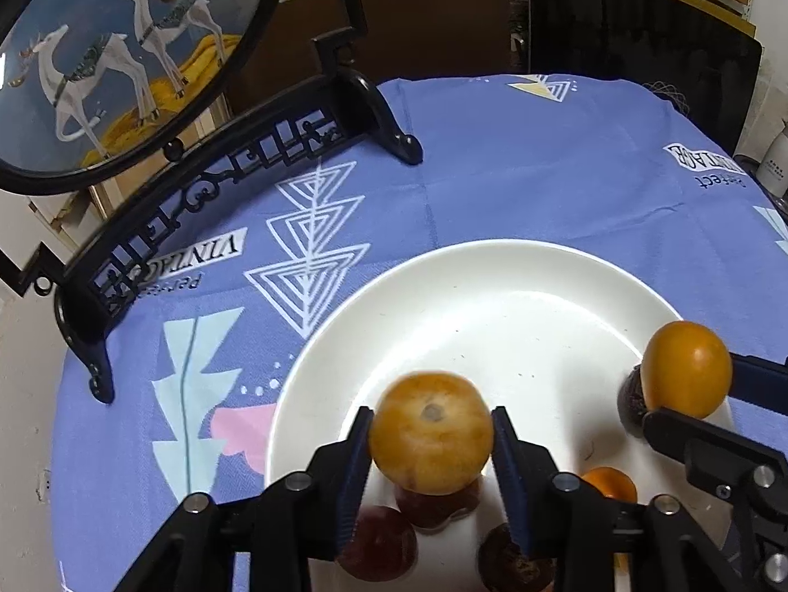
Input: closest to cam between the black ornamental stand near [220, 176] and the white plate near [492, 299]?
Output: The white plate is closer to the camera.
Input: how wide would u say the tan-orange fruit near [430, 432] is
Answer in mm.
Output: About 38 millimetres, judging by the image.
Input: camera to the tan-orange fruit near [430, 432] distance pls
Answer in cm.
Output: That's 9.5 centimetres.
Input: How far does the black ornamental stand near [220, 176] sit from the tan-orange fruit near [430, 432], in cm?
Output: Close to 29.7 centimetres.
